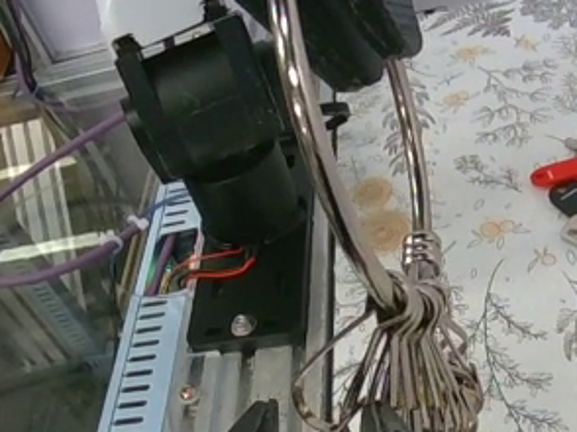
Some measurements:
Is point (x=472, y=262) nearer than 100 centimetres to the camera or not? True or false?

True.

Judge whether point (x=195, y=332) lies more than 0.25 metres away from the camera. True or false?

True.

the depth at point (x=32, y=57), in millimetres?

Looks like 765 millimetres.

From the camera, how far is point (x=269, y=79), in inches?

Its depth is about 16.1 inches.

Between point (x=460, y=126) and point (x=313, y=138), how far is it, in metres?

Just about 0.414 metres.

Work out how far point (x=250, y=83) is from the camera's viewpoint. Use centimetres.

Its depth is about 39.7 centimetres.

